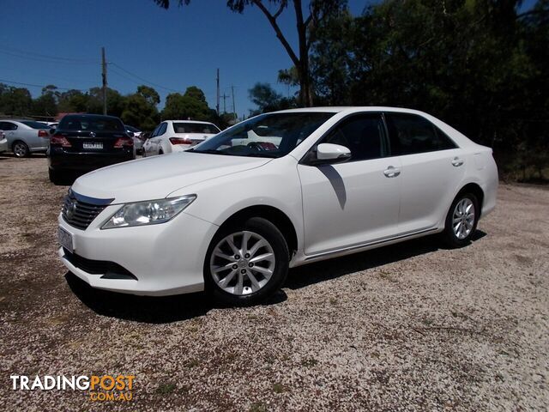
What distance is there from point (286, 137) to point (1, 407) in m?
2.63

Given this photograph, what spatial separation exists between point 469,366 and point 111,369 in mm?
2061

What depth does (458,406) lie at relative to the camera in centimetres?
214

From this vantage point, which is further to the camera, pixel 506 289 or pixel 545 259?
pixel 545 259

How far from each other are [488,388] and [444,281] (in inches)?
62.1

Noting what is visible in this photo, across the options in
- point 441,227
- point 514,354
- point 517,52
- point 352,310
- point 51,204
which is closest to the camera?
point 514,354

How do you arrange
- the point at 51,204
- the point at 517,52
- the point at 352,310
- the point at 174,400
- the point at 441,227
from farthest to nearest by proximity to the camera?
the point at 517,52 → the point at 51,204 → the point at 441,227 → the point at 352,310 → the point at 174,400

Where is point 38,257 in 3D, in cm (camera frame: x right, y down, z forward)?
(-235, 51, 422)

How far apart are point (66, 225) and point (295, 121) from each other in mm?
2086

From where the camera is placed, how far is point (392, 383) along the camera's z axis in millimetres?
2318

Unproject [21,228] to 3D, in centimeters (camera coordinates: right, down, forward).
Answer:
(-314, 28, 526)

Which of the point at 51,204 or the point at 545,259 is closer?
the point at 545,259

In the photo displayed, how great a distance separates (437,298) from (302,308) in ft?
3.74

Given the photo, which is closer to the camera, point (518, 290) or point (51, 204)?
point (518, 290)

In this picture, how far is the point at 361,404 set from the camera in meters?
2.14

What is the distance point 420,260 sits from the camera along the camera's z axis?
14.2ft

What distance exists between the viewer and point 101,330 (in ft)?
9.14

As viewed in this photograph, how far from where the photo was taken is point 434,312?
3.16 metres

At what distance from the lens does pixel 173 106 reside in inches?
2611

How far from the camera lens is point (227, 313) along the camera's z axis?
9.96 ft

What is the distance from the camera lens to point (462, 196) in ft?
15.1

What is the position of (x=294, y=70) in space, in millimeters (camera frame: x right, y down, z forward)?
(1028, -6888, 21656)

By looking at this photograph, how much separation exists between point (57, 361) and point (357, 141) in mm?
2812
